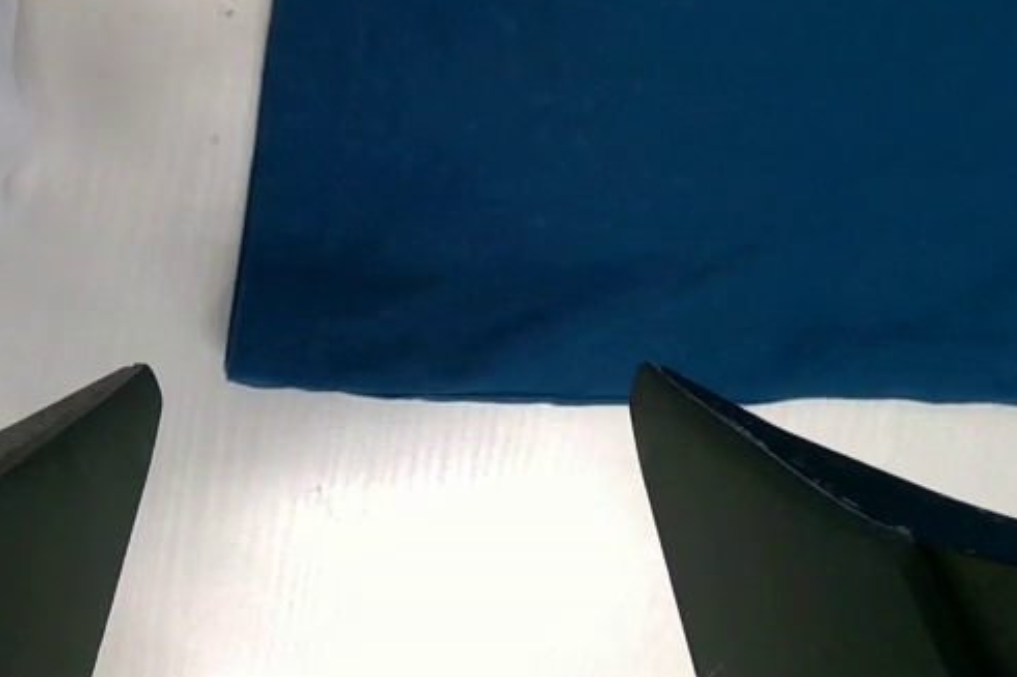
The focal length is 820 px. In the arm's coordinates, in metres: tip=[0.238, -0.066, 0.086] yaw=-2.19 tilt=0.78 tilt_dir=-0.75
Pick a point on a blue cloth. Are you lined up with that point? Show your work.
Blue cloth: pixel (670, 71)
Going straight down, the gripper lands at: (362, 323)
Error right in the picture ≈ 0.088 m
Error up in the picture ≈ 0.070 m
Picture right, in the arm's axes = (cos(yaw), sin(yaw)) = (cos(-2.19), sin(-2.19)) = (-0.580, -0.814)
Picture up, in the arm's axes = (-sin(yaw), cos(yaw)) = (0.814, -0.580)
Move = error right · picture right + error up · picture up = 0.088 · (-0.580, -0.814) + 0.070 · (0.814, -0.580) = (0.006, -0.112) m
Target = tip + move = (0.238, -0.066) + (0.006, -0.112) = (0.244, -0.178) m
Distance to move = √(0.006² + (-0.112)²) = 0.112 m
Lined up (within 0.02 m)? 0.112 ≥ 0.02, so no
